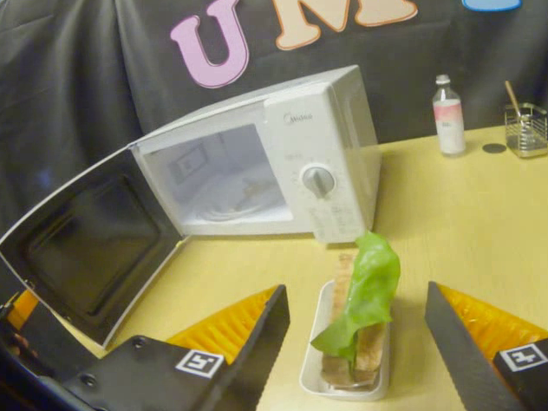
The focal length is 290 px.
1. Is the spot at <268, 213> located more distant from the camera compared to the spot at <172, 235>?
Options: No | Yes
No
2. Depth of the spot at <250, 183> from the viewer?
Options: 59.6 cm | 25.9 cm | 39.3 cm
59.6 cm
3. Please report how much more distance separates the camera from the spot at <484, 194> than from the spot at <544, 235>.
Options: 12.3 cm | 23.1 cm | 6.5 cm
12.3 cm
